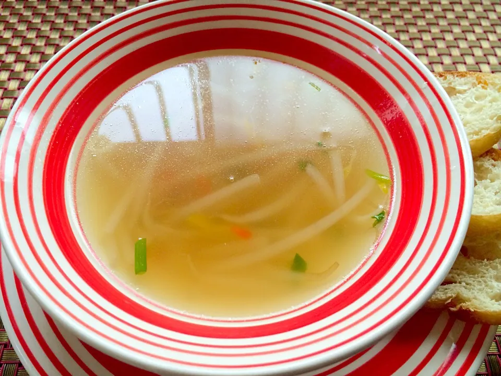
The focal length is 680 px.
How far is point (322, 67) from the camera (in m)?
0.38
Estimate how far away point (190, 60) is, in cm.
39.1
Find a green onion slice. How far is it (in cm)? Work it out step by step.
Pixel: (140, 256)
Opposite edges: (140, 238), (140, 273)
Span in the image = 273 - 238 = 35 px
Physical span ≈ 1.7 cm
Distance = focal length · physical span / span in the image = 680 · 1.7 / 35 = 33.0 cm
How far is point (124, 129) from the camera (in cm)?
37.4
